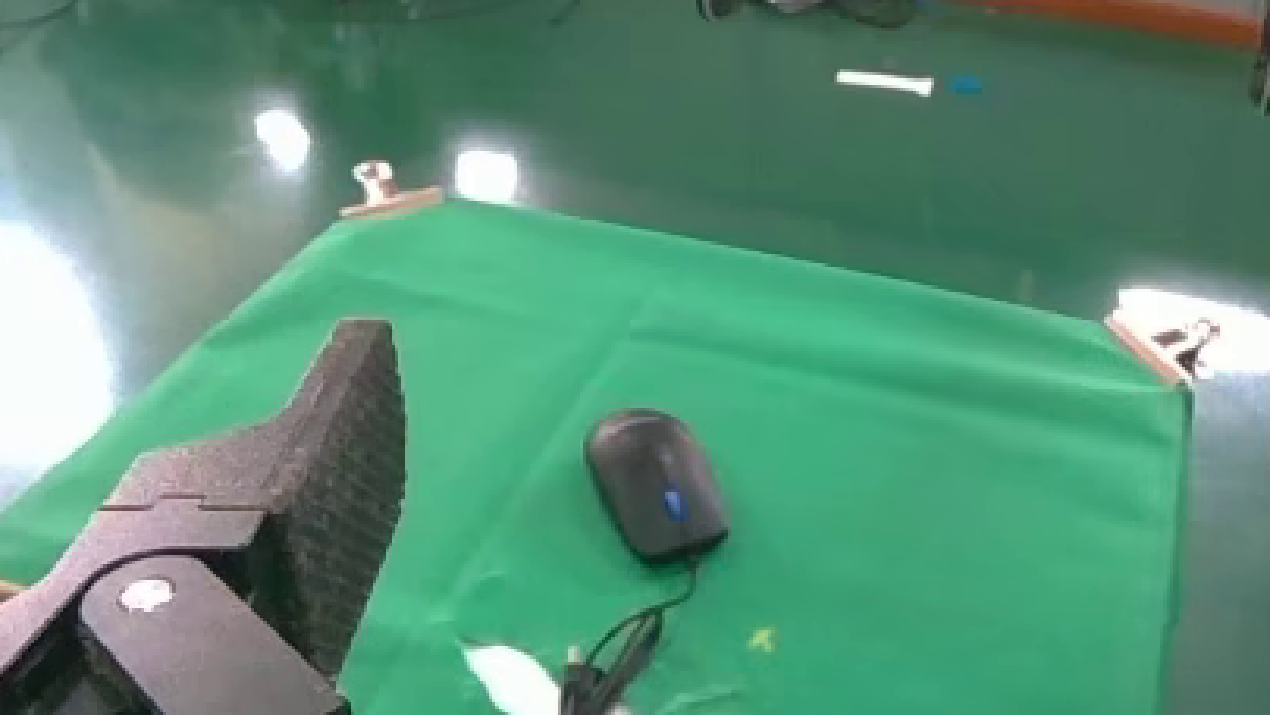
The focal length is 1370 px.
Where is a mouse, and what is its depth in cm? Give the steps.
Pixel: (653, 478)
Endpoints: (607, 507), (711, 463)
Size in pixels = √((711 − 607)² + (507 − 463)²) = 113 px
Real size ≈ 6.2 cm
Depth = focal length × real size ÷ size in pixels = 1370 × 6.2 ÷ 113 = 75.2 cm
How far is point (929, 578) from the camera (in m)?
0.736
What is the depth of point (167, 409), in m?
0.824
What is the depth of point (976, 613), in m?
0.715
